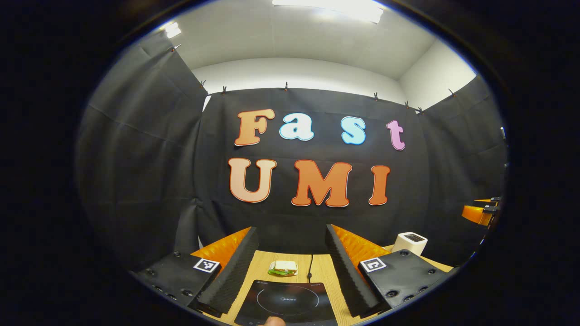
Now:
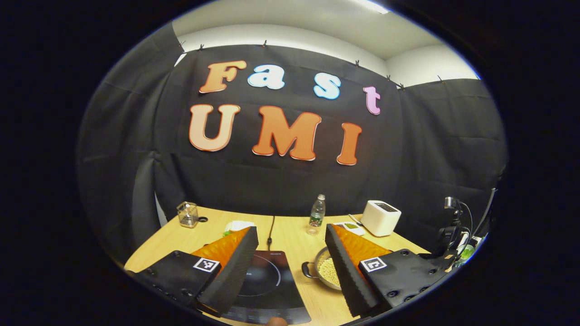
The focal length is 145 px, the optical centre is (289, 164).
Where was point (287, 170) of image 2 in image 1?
[324, 216]
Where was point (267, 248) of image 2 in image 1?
[308, 281]
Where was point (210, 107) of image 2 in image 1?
[248, 162]
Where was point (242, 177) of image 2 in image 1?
[283, 224]
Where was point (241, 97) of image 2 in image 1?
[275, 150]
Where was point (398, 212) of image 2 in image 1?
[424, 240]
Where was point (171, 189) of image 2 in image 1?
[213, 232]
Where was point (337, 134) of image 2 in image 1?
[368, 178]
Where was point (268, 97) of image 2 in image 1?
[300, 149]
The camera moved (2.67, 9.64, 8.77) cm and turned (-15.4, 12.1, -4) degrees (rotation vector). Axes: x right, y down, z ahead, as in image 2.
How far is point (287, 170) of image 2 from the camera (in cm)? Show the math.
Match in image 1: (324, 216)
Lens distortion: too large to triangulate
Depth by eye ≈ 81.8 cm
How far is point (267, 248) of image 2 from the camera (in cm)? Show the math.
Match in image 1: (308, 281)
Lens distortion: too large to triangulate
Depth by eye ≈ 47.6 cm
